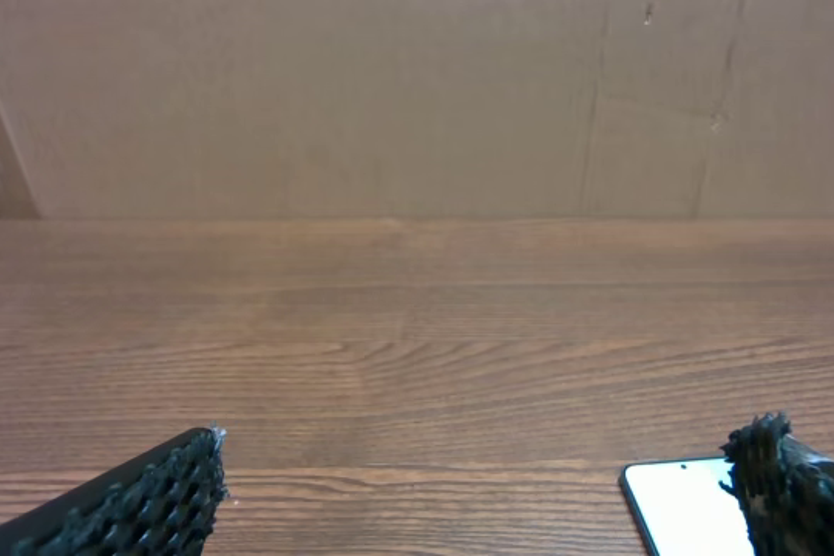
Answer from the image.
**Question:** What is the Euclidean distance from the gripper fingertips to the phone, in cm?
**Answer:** 23.1 cm.

